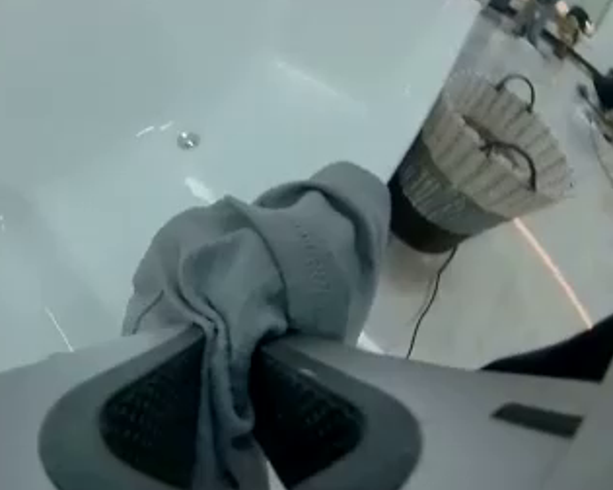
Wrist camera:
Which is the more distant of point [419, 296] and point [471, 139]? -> point [419, 296]
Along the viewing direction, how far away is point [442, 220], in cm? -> 90.3
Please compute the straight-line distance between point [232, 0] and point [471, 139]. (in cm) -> 77.6
